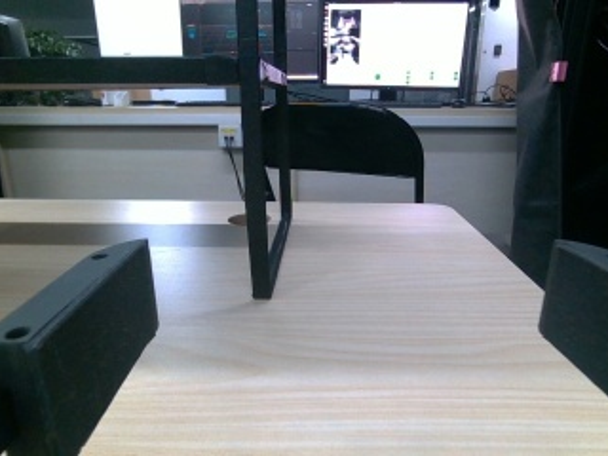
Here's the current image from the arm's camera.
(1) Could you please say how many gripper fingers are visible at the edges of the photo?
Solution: There are two gripper fingers visible.
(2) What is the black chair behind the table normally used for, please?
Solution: Sitting on.
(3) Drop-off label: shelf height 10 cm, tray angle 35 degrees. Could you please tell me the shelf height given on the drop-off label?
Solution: The shelf height given is 10 cm.
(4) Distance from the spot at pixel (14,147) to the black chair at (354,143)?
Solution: 1.45m.
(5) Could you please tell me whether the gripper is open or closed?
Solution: The gripper is open.
